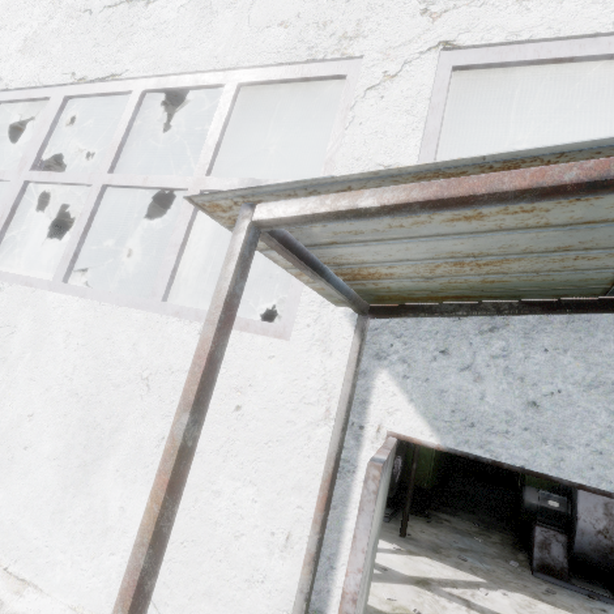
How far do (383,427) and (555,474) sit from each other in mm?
939

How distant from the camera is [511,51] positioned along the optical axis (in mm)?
2863

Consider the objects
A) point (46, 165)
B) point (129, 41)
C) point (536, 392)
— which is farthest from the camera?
point (46, 165)

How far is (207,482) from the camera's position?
300cm

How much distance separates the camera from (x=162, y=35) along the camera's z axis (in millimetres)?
4619

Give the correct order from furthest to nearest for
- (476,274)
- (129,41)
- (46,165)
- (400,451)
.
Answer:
(46,165), (400,451), (129,41), (476,274)

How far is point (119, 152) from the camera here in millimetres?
4471

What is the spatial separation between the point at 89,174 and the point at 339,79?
282 cm

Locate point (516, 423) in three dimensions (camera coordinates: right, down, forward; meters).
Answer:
(1.17, 0.64, 2.30)

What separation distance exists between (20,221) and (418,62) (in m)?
23.5

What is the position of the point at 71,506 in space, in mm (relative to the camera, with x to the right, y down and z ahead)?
(-1736, 1462, 3429)

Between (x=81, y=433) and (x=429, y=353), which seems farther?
(x=81, y=433)

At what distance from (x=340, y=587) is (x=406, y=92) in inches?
133

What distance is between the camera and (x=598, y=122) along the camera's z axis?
5.63 m

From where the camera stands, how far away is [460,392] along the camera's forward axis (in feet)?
8.06

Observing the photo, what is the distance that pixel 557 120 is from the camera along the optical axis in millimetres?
5833

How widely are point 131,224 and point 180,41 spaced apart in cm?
1558

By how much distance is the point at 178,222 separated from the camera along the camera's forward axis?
380 cm

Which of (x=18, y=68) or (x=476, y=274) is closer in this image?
(x=476, y=274)

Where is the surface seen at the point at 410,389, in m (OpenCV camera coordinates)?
(0.65, 0.50, 2.58)

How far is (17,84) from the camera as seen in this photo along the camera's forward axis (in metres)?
5.61

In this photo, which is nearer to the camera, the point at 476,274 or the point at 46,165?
the point at 476,274

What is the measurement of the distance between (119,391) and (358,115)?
2924 millimetres
